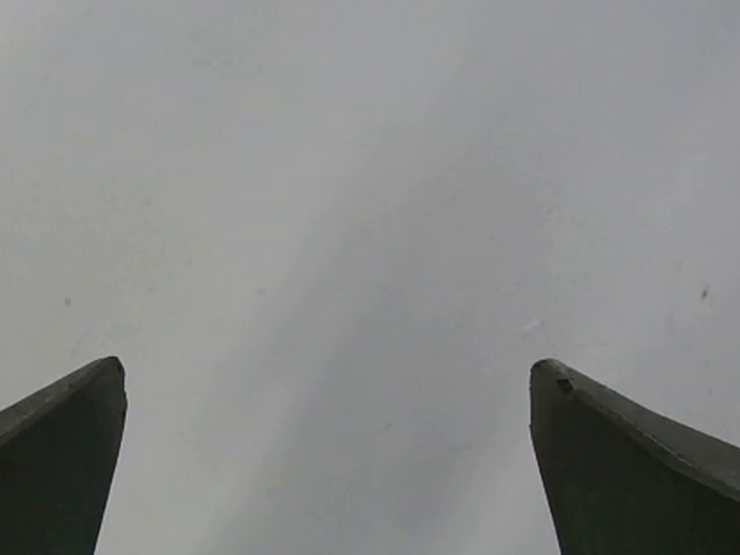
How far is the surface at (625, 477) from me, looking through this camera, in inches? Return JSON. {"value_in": 4.0}
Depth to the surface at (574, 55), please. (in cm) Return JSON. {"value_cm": 50.8}
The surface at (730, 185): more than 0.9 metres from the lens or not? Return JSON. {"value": false}
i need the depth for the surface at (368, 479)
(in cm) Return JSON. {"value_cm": 40.5}
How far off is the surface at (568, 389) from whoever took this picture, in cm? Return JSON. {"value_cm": 12.7}
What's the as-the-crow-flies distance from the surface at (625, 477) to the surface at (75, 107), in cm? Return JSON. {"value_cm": 51.7}
